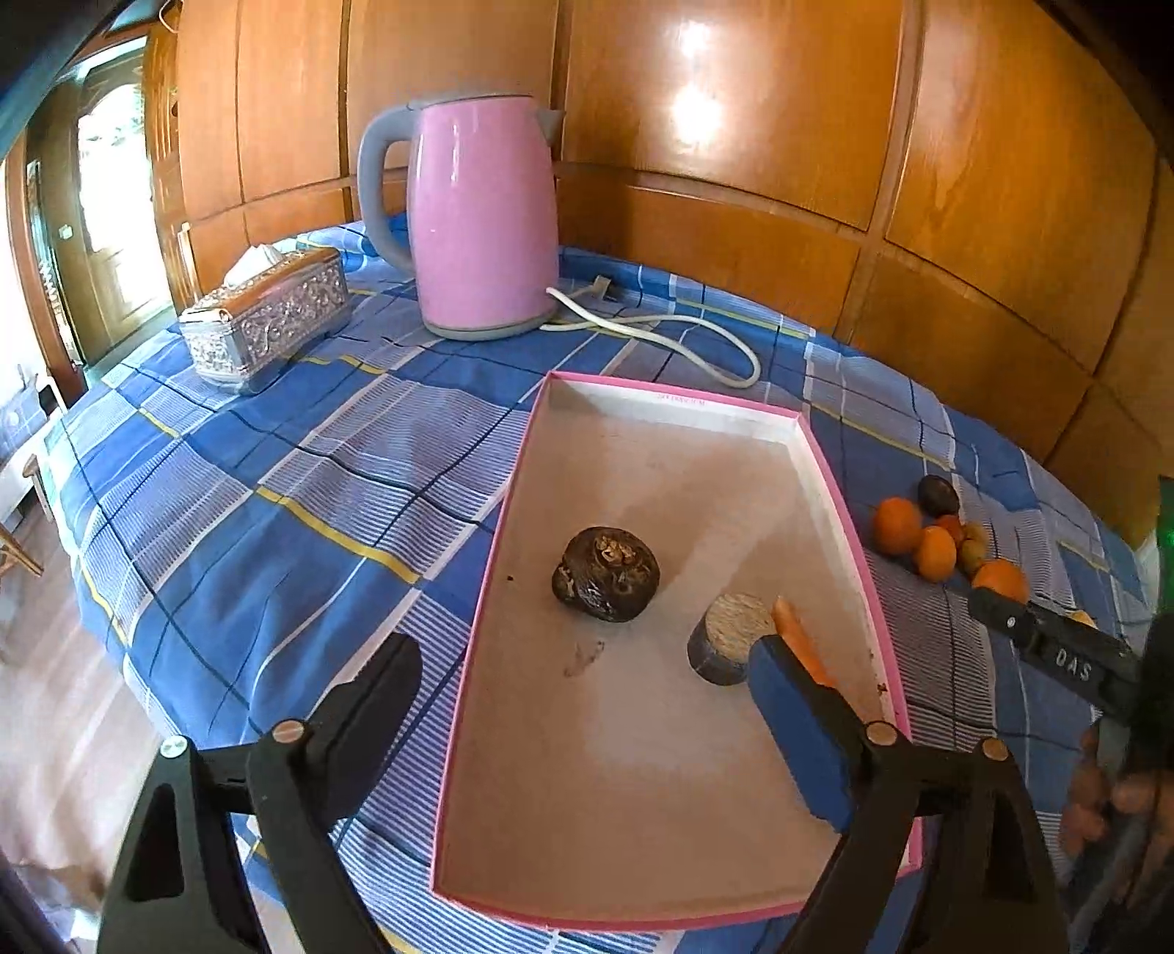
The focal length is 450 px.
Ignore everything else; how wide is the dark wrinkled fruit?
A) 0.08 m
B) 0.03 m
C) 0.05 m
C) 0.05 m

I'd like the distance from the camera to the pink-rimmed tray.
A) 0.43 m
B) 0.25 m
B) 0.25 m

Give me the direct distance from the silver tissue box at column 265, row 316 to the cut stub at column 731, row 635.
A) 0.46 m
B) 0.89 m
A) 0.46 m

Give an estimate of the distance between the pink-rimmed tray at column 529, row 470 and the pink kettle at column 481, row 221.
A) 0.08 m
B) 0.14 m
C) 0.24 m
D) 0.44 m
C) 0.24 m

